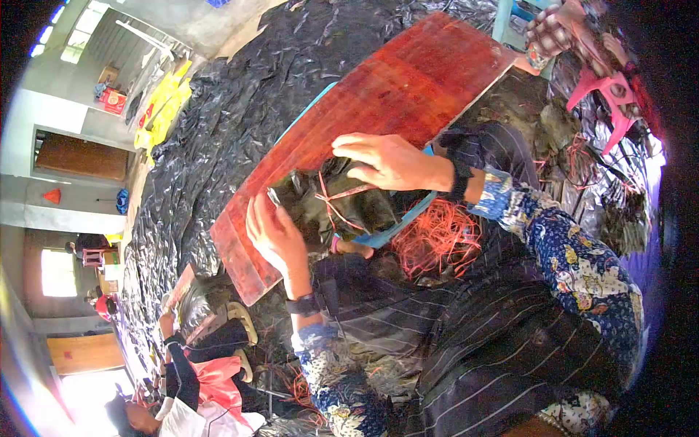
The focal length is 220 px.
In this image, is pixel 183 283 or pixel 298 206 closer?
pixel 298 206

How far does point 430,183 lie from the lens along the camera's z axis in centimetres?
27.7

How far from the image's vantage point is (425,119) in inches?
14.45

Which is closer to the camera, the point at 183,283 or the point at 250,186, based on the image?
the point at 250,186

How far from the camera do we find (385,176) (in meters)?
0.30

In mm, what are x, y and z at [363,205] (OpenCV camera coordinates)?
(50, -19, 397)

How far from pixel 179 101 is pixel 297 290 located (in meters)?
2.05

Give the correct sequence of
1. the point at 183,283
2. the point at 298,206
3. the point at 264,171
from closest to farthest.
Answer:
the point at 298,206, the point at 264,171, the point at 183,283

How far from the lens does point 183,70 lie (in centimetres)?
138.2

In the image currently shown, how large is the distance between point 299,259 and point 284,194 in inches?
6.02

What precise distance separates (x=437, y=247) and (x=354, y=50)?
1028mm

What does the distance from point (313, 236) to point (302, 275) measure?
0.09 meters

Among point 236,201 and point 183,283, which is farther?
point 183,283

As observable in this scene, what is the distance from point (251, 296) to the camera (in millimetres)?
502

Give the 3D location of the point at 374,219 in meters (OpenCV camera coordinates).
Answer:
(0.074, 0.005, 0.411)

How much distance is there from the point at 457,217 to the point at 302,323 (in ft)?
2.12

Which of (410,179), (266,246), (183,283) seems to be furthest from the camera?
(183,283)

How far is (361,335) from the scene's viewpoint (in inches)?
16.15

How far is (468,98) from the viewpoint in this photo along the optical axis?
0.34m

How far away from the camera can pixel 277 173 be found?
484 millimetres

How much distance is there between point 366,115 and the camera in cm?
41.2

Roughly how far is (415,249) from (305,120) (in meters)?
0.57

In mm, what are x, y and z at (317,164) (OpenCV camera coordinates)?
(-35, -106, 447)
